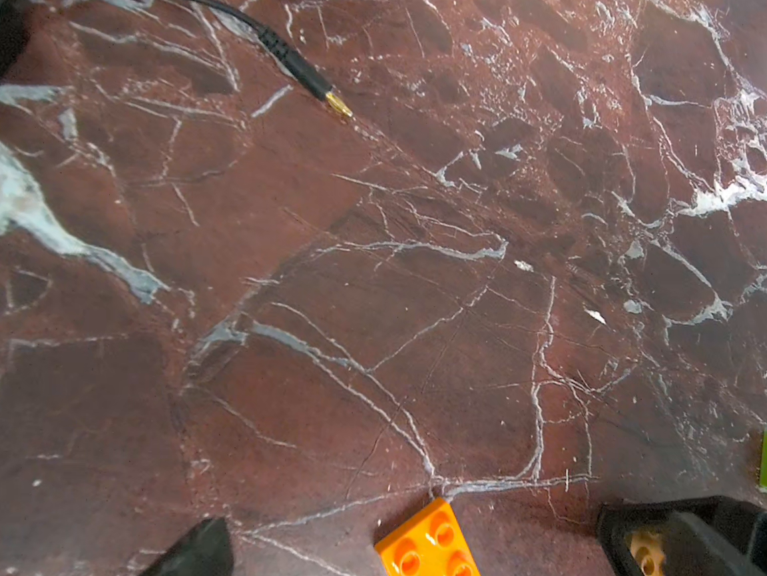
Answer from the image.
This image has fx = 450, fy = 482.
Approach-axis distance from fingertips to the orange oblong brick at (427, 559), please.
Still 1.8 inches.

